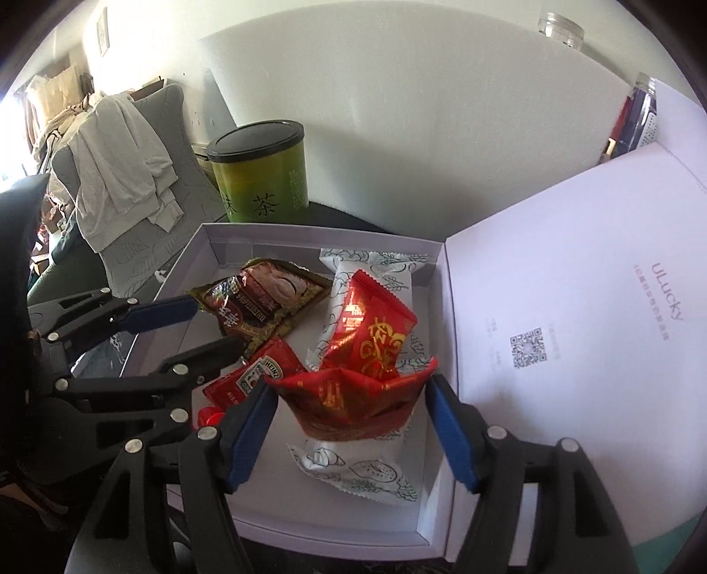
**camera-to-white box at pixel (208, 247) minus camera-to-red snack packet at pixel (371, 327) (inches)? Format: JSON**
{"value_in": 3.2}

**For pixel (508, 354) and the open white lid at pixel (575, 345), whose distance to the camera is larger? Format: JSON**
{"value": "pixel (508, 354)"}

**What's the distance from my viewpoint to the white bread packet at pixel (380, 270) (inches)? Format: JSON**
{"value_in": 7.9}

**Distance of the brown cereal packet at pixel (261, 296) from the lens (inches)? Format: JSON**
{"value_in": 7.6}

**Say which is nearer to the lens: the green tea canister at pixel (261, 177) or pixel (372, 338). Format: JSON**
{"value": "pixel (372, 338)"}

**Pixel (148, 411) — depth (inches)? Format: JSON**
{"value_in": 3.1}

